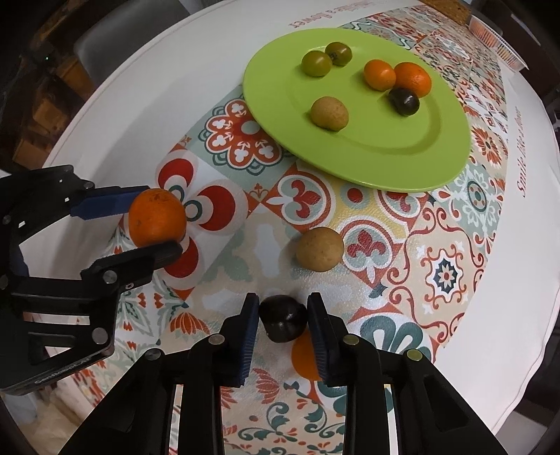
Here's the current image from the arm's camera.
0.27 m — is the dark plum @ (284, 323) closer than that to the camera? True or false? True.
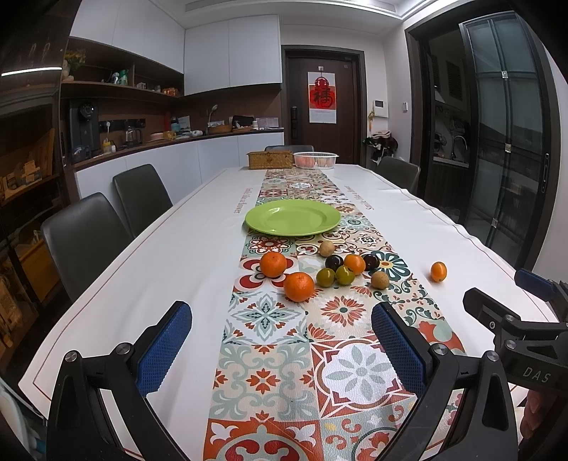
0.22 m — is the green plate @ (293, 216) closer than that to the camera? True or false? False.
